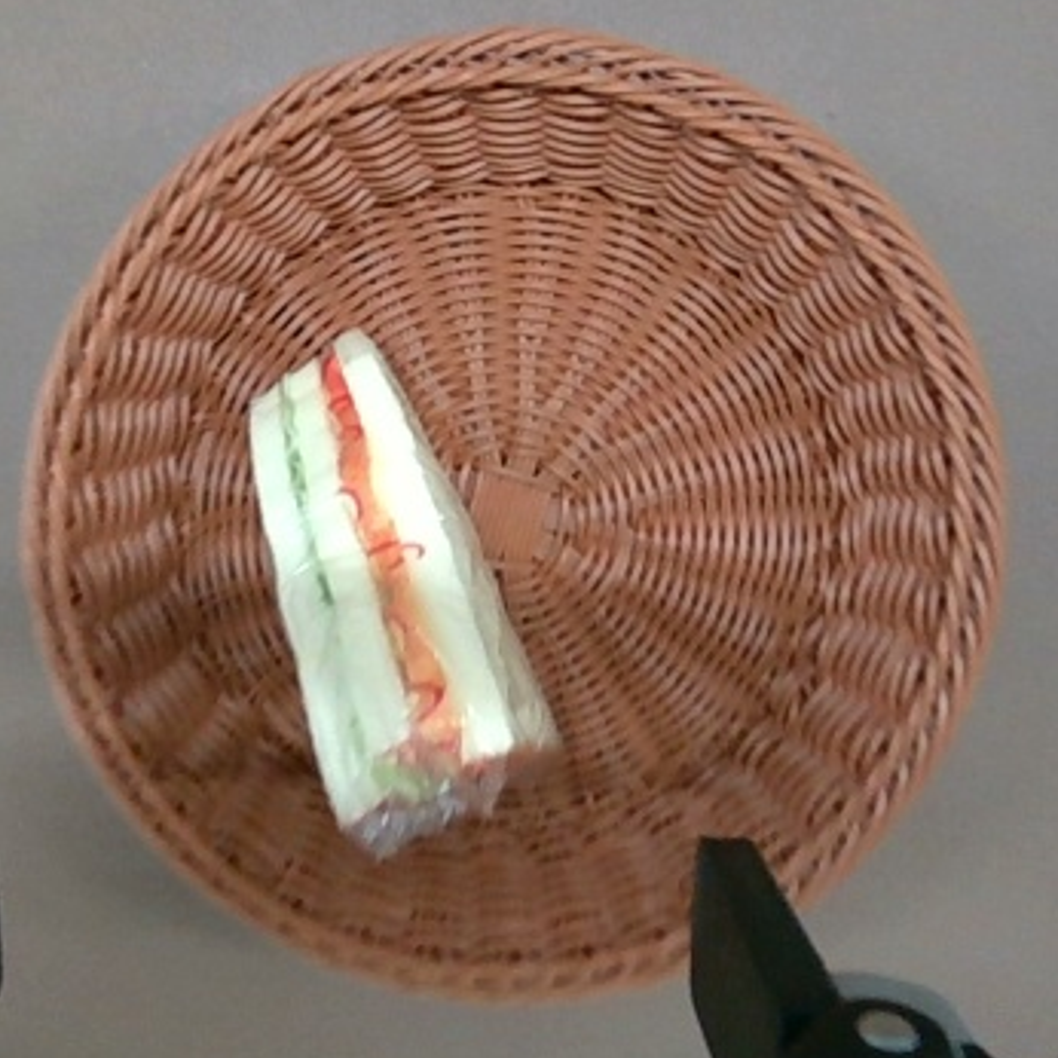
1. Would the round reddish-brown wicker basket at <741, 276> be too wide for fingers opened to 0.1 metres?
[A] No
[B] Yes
[B]
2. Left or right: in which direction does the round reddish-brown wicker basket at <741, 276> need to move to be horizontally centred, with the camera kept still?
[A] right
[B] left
[B]
